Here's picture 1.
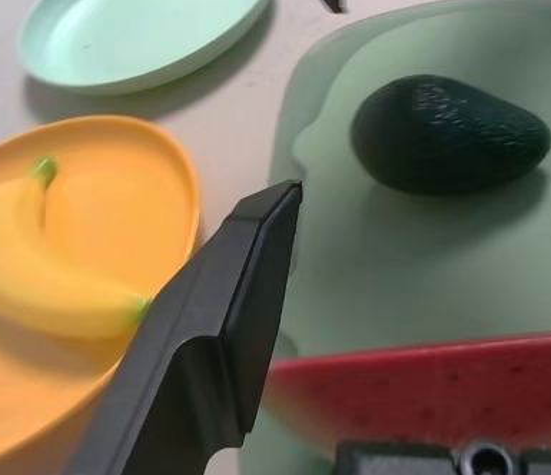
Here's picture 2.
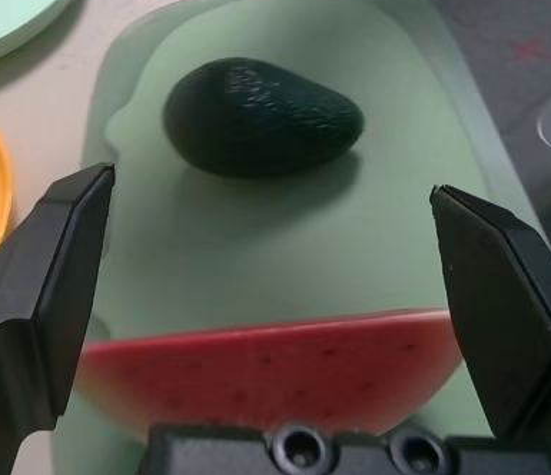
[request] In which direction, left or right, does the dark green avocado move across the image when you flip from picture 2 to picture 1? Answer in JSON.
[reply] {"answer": "right"}
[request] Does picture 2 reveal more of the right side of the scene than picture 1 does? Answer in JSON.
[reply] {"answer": "yes"}
